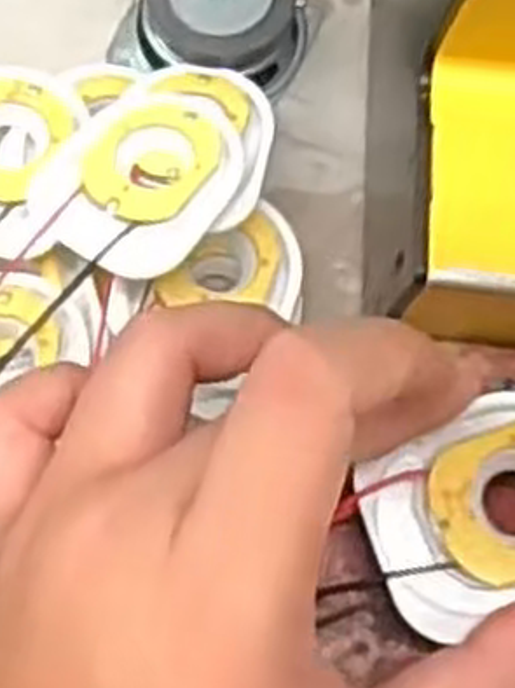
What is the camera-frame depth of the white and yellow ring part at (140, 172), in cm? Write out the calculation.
Opposite edges: (214, 104), (98, 269)
True size parallel to the image plane ≈ 5.5 cm
Apparent size = √((214 − 98)² + (269 − 104)²) = 202 px
Focal length ≈ 1270 px
Distance from the camera = focal length × true size ÷ apparent size = 1270 × 5.5 ÷ 202 = 34.6 cm
